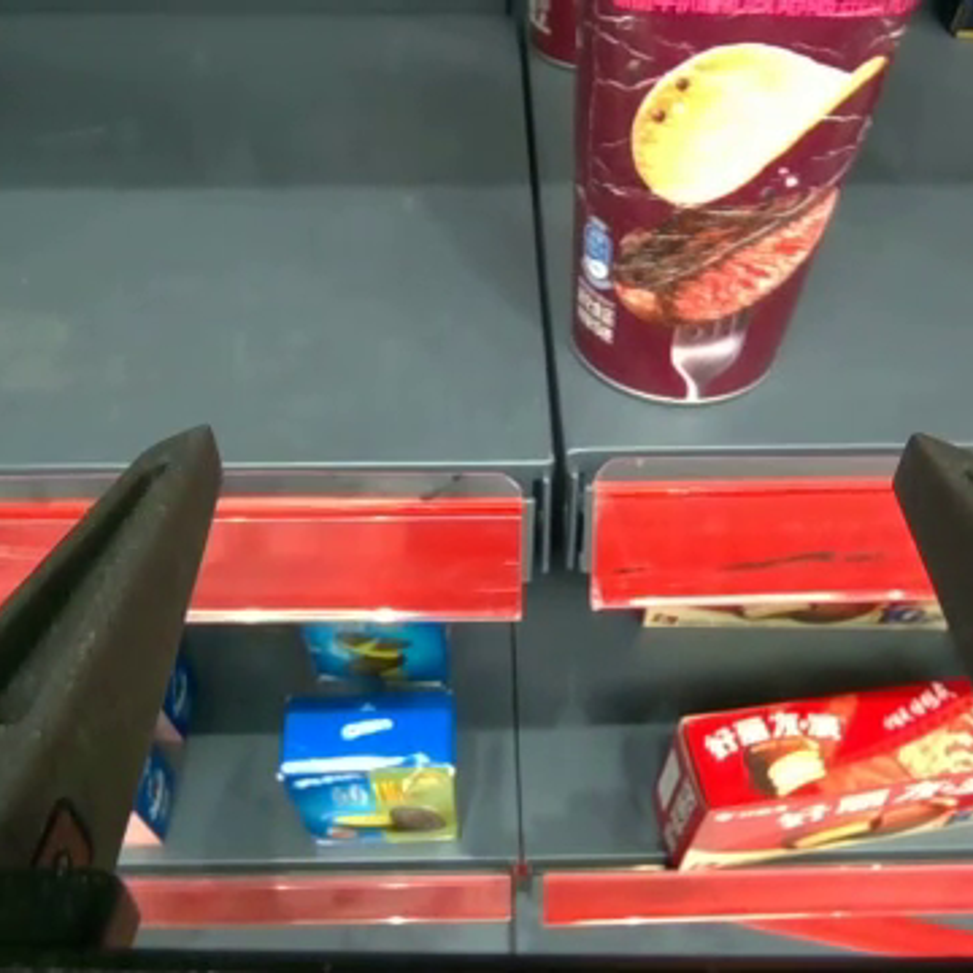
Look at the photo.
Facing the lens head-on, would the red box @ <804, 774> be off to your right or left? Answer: Left
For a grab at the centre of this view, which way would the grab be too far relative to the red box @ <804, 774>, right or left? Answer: Left
